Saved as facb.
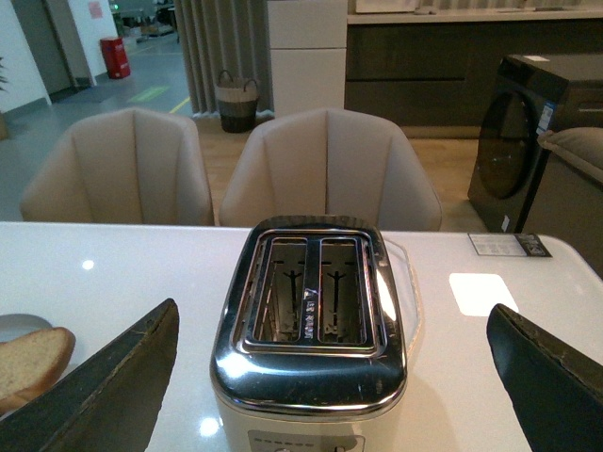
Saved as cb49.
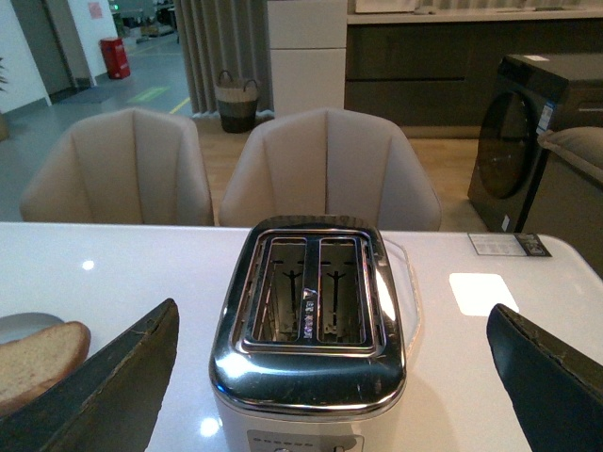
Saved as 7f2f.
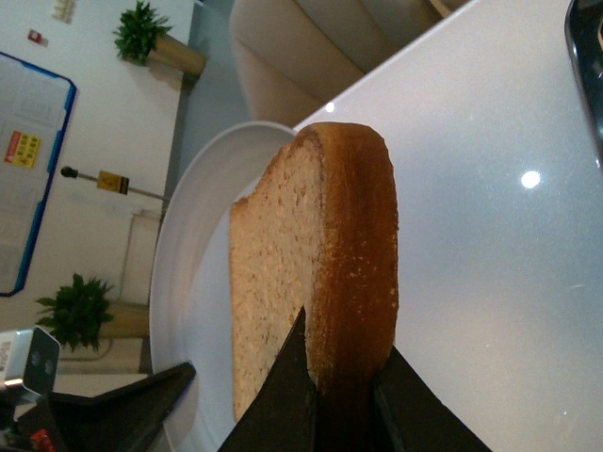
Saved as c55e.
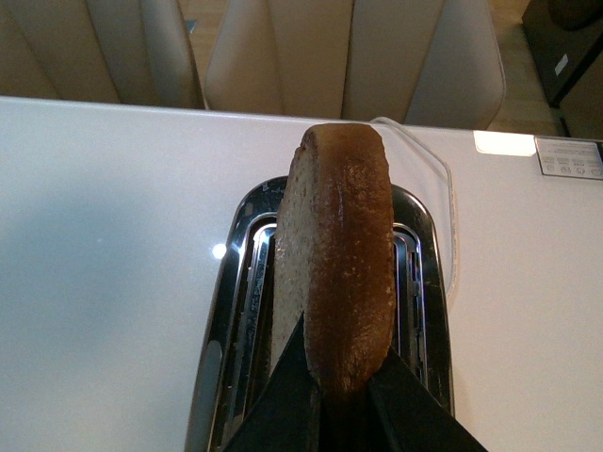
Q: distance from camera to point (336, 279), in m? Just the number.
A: 0.073
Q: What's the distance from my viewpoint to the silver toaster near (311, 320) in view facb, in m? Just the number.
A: 0.314
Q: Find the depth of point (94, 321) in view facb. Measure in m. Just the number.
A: 0.570
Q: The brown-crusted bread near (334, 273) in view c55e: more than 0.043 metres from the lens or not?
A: yes
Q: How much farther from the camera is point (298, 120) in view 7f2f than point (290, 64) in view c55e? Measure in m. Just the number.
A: 0.225
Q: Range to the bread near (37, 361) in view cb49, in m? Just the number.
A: 0.436
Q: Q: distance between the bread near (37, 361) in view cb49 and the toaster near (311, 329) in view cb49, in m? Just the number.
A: 0.351
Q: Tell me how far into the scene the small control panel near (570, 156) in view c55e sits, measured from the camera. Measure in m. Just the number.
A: 0.545
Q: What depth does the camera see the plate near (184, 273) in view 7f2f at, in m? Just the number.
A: 0.269
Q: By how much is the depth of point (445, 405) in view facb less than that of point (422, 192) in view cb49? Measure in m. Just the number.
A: 0.380
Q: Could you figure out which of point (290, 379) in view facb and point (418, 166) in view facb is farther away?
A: point (418, 166) in view facb
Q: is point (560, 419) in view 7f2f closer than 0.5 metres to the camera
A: yes
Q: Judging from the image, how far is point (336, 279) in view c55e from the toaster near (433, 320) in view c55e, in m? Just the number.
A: 0.194
